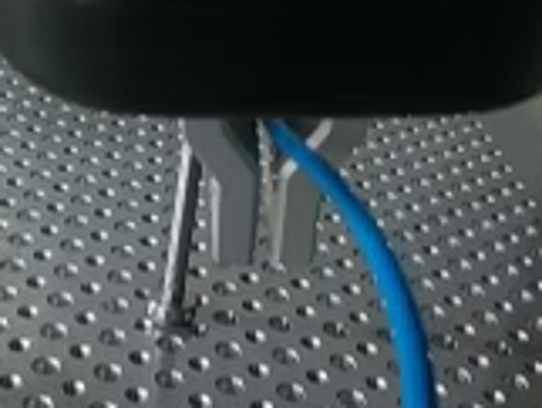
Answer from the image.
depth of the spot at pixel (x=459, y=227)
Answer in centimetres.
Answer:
46.7
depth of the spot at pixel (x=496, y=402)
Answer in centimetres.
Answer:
35.3
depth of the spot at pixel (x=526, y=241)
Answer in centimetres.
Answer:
46.7
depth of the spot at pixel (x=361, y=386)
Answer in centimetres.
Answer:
34.3
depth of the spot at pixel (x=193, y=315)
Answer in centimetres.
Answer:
36.1
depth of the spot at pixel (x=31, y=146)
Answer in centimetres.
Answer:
47.2
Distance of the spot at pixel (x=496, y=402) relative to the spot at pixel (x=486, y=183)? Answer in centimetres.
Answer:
18.5
